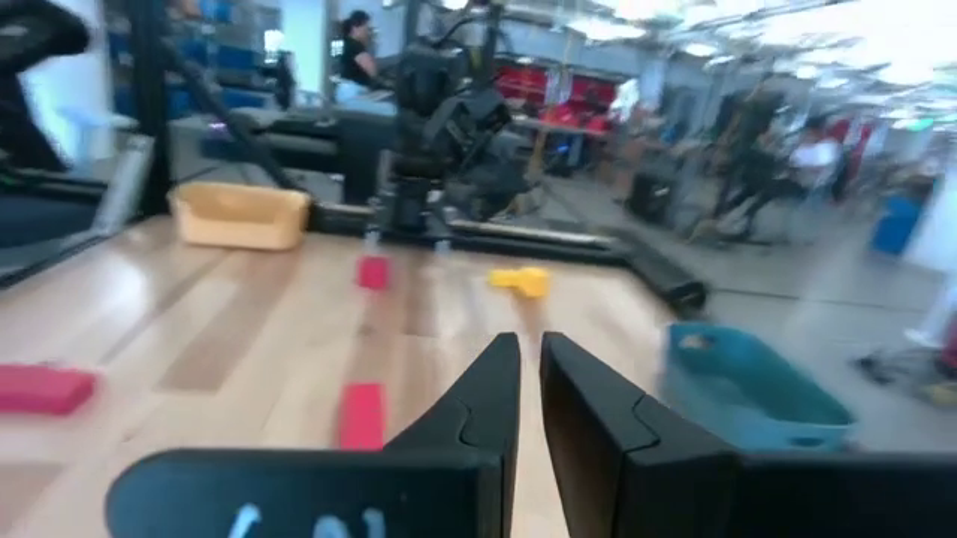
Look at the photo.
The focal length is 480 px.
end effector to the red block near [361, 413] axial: 19.2 centimeters
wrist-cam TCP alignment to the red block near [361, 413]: 9.9 centimeters to the left, 16.0 centimeters down
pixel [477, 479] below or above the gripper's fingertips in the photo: below
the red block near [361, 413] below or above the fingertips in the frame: below
